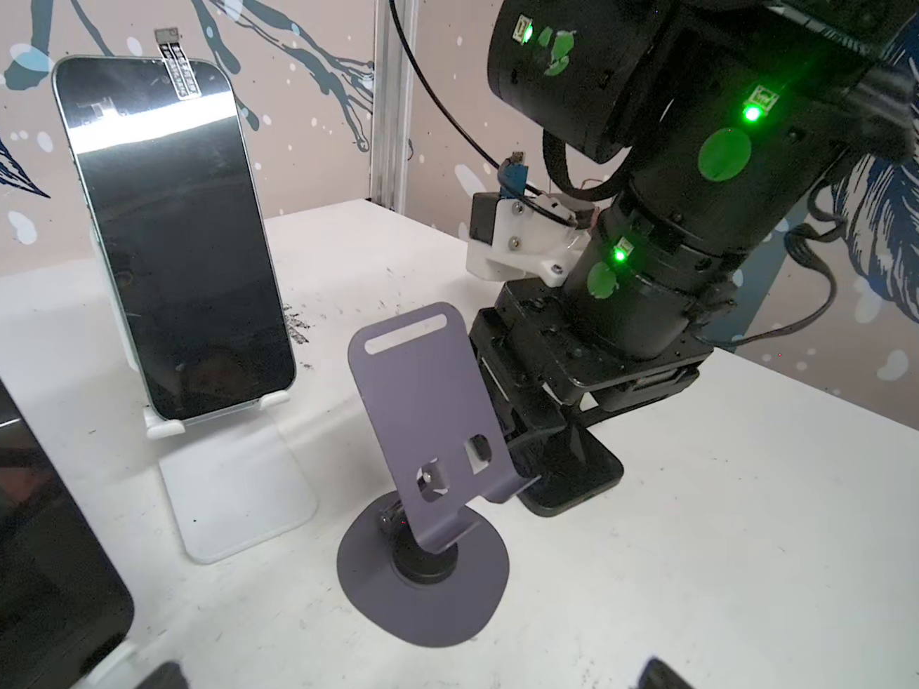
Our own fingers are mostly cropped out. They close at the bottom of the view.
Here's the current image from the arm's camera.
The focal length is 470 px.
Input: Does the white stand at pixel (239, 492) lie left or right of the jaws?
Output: left
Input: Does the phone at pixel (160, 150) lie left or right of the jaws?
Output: left
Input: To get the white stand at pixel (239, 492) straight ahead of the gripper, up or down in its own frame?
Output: down
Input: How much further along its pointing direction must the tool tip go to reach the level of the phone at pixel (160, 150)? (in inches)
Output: 6.9
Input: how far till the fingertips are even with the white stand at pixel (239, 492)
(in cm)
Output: 14.6
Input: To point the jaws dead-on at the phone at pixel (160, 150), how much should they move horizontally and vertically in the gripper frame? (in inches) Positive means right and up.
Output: [-4.2, 3.6]
